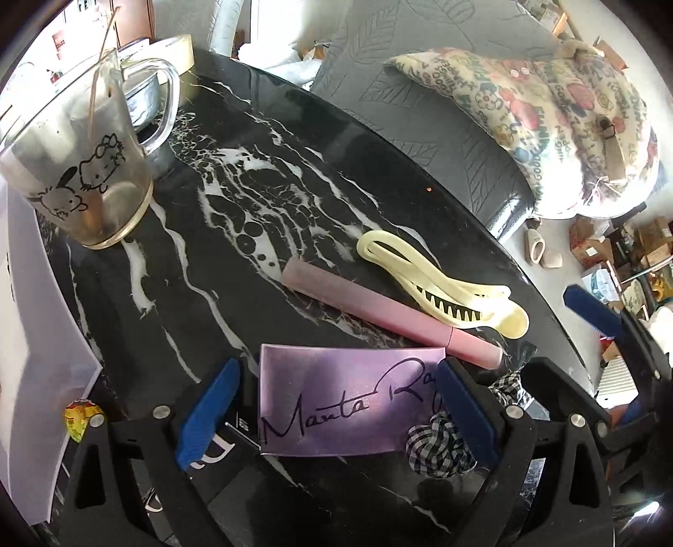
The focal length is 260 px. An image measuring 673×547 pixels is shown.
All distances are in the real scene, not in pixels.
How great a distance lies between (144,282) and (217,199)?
0.226 feet

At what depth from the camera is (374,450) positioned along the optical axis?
97 millimetres

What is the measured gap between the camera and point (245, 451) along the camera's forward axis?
10.2 cm

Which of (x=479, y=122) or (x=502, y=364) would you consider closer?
(x=502, y=364)

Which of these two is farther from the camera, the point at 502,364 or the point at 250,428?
the point at 502,364

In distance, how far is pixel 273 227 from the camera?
145 millimetres

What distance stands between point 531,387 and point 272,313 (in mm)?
129

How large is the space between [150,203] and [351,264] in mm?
143

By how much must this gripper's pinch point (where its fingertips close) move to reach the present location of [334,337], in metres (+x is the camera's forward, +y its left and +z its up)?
(-0.001, 0.000, 0.008)

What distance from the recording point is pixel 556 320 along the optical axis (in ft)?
0.529

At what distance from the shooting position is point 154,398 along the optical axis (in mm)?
101

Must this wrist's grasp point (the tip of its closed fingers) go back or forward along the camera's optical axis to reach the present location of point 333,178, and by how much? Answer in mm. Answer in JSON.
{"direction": "forward", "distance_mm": 35}

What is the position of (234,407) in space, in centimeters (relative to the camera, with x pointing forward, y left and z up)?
(10.9, 4.9, -6.0)

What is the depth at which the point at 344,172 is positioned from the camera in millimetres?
169

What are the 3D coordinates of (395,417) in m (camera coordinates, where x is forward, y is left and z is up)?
(0.103, -0.027, -0.059)

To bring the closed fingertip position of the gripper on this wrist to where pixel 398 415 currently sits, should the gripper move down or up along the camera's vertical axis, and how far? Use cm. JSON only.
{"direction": "down", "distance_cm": 2.4}

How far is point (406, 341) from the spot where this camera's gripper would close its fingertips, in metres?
0.039

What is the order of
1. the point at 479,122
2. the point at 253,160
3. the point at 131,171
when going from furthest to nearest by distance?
the point at 479,122
the point at 253,160
the point at 131,171

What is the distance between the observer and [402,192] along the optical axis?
0.172 metres

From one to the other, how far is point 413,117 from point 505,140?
15.2cm

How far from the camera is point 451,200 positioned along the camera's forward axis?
17.9 centimetres

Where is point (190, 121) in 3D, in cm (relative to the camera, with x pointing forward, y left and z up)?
(17.0, 12.9, 14.6)

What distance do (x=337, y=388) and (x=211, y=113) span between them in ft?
0.791

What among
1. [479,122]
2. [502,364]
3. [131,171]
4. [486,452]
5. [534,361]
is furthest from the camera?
[479,122]

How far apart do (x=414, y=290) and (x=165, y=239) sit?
0.486 feet

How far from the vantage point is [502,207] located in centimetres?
27.6

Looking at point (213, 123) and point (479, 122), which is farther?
point (479, 122)
